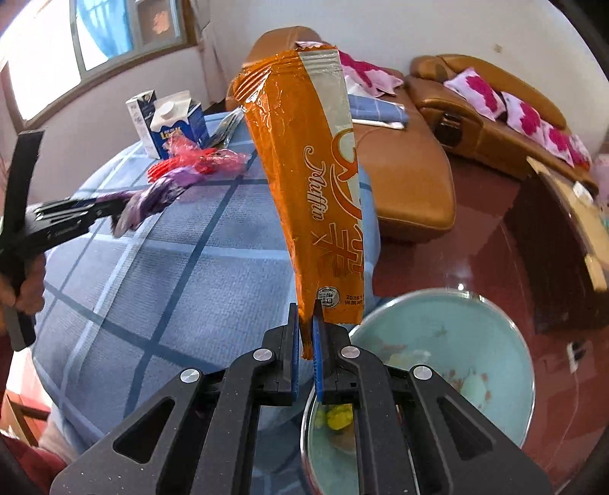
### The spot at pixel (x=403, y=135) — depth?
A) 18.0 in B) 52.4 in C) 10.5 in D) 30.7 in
D)

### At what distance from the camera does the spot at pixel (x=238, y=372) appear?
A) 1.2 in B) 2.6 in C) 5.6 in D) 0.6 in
B)

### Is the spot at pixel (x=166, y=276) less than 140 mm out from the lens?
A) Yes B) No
B)

